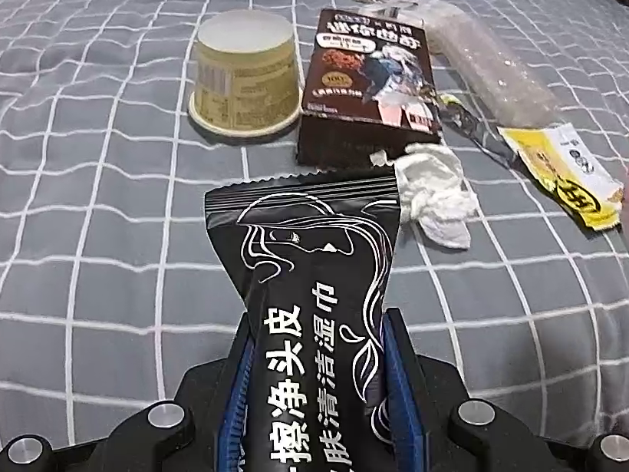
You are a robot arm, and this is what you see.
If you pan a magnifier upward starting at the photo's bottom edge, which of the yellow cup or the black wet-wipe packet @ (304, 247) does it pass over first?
the black wet-wipe packet

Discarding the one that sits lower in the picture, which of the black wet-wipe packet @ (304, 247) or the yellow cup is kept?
the yellow cup

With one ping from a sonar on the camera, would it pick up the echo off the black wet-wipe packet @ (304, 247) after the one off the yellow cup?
no

